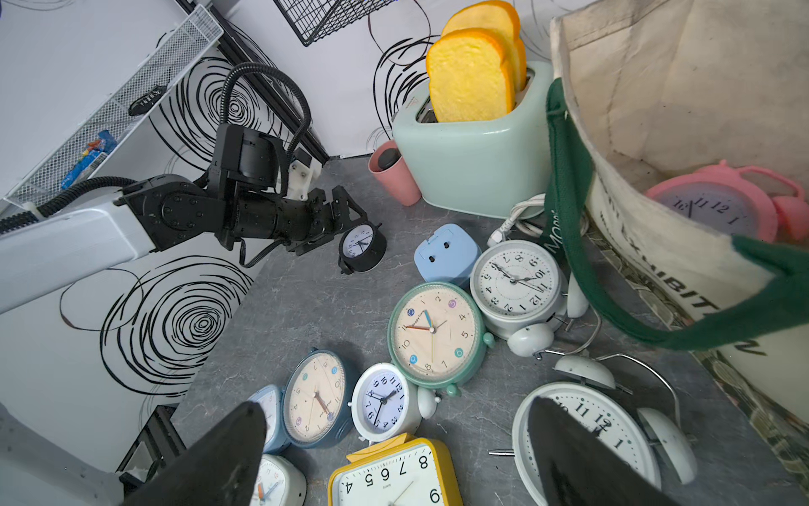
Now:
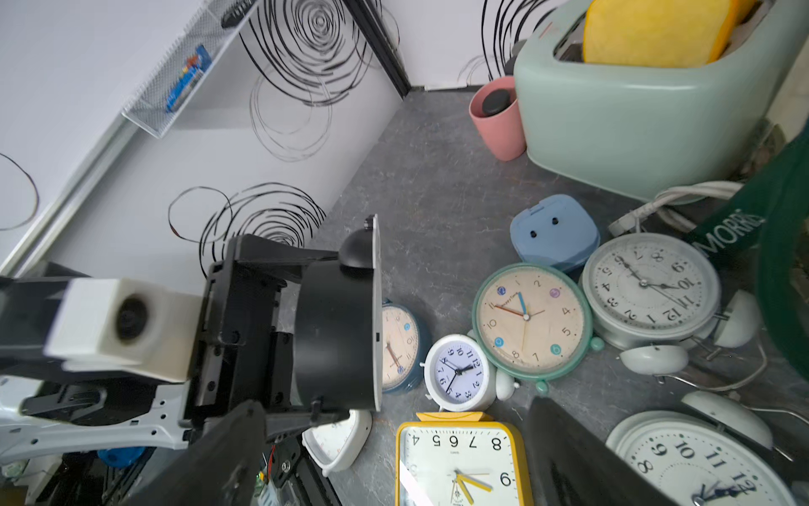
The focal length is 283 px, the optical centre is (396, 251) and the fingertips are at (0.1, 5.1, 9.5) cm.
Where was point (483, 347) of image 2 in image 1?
[400, 368]
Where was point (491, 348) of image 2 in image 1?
[407, 367]
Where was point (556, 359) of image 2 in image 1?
[460, 360]
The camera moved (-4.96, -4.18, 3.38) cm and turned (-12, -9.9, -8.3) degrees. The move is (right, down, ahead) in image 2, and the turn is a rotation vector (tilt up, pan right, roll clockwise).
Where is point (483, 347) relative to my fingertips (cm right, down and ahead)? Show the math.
Same point in image 1: (400, 368)
Lens distortion: small
With the camera's turn undone = (400, 368) rotated by (12, 9.9, 8.3) degrees = (436, 307)
Disparity in x = 436 - 483 = -47 px
Pixels from centre = 436 - 396 = 40 px
Depth = (focal length · move right - pixels from centre · move ahead) / disparity = (283 · (-4.96) - 40 · 3.38) / (-47) = (-1403.68 - 135.2) / (-47) = -1538.88 / (-47) = 32.7 cm
Right of the camera ≈ 10.2 cm
Down from the camera ≈ 10.3 cm
From the fingertips = (right, down, depth) - fingertips = (10.2, 10.3, 32.7) - (0.1, 5.1, 9.5) = (10.1, 5.2, 23.2) cm
Would the fingertips close on that exact spot? no
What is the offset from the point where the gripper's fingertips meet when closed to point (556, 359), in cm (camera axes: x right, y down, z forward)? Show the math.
Same point in image 1: (460, 360)
Lens distortion: small
With the camera's turn undone = (460, 360) rotated by (12, 9.9, 8.3) degrees = (496, 311)
Disparity in x = 496 - 556 = -60 px
Pixels from centre = 496 - 396 = 100 px
Depth = (focal length · move right - pixels from centre · move ahead) / disparity = (283 · (-4.96) - 100 · 3.38) / (-60) = (-1403.68 - 338) / (-60) = -1741.68 / (-60) = 29.0 cm
Right of the camera ≈ 16.5 cm
Down from the camera ≈ 10.3 cm
From the fingertips = (right, down, depth) - fingertips = (16.5, 10.3, 29.0) - (0.1, 5.1, 9.5) = (16.4, 5.2, 19.5) cm
Would the fingertips close on that exact spot? no
